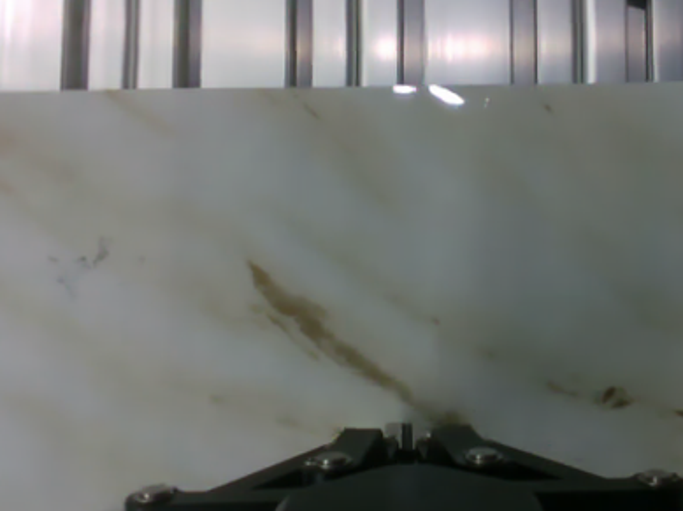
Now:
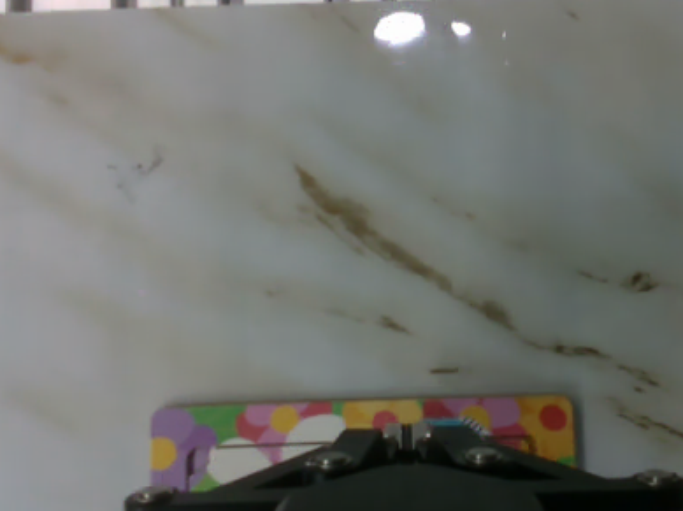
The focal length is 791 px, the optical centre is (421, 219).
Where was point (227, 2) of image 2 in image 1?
[184, 85]
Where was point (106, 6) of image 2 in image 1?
[56, 86]
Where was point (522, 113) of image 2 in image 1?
[491, 211]
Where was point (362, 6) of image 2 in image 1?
[326, 92]
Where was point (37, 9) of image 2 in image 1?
out of view
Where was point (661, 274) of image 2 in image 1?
[635, 389]
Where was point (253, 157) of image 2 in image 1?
[206, 251]
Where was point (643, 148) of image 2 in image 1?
[620, 252]
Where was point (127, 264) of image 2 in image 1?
[68, 363]
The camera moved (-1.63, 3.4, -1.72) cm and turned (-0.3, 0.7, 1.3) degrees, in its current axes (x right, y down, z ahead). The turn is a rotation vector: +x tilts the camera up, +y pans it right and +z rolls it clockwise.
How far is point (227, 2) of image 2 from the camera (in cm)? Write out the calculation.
In image 1: (184, 85)
Lens distortion: small
With the camera's turn undone = (184, 85) rotated by (0.3, -0.7, -1.3) degrees = (170, 86)
Parallax in y = 86 − 2 = 84 px
Pixels from centre = 86 − 219 = -133 px
Depth = (focal length × move down − pixels from centre × move ahead) / parallax = (791 × 3.4 − (-133) × (-1.72)) / 84 = (2689.4 − 228.76) / 84 = 2460.64 / 84 = 29.3 cm
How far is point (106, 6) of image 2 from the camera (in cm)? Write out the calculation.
In image 1: (56, 86)
Lens distortion: small
With the camera's turn undone = (56, 86) rotated by (0.3, -0.7, -1.3) degrees = (41, 89)
Parallax in y = 89 − 6 = 83 px
Pixels from centre = 89 − 219 = -130 px
Depth = (focal length × move down − pixels from centre × move ahead) / parallax = (791 × 3.4 − (-130) × (-1.72)) / 83 = (2689.4 − 223.6) / 83 = 2465.8 / 83 = 29.7 cm
